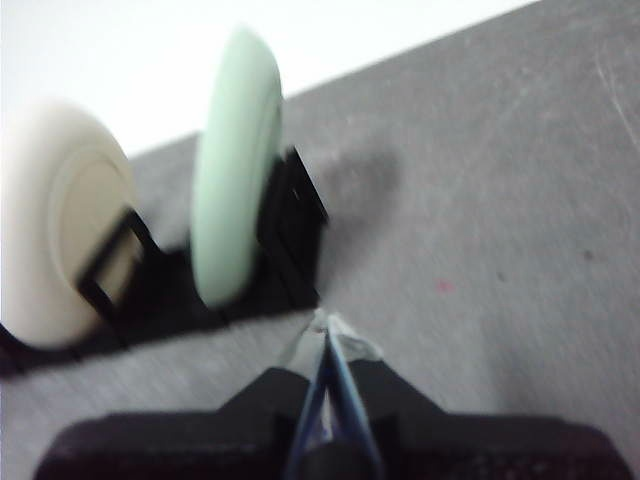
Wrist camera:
whats the distance gripper tips -> the pale green plate located at (232, 170)
Report lengths in inches. Answer: 5.8 inches
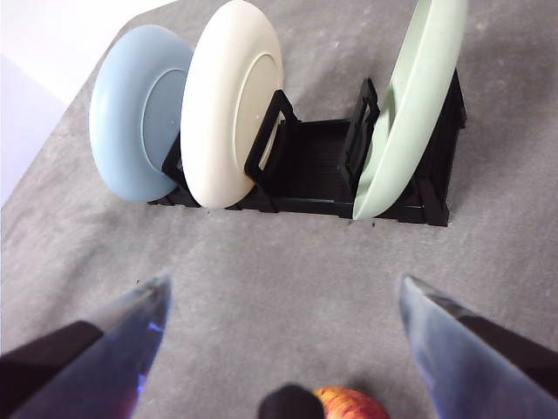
whats the distance gripper tips -> the apple located at (352, 403)
Report lengths in inches. Answer: 6.1 inches
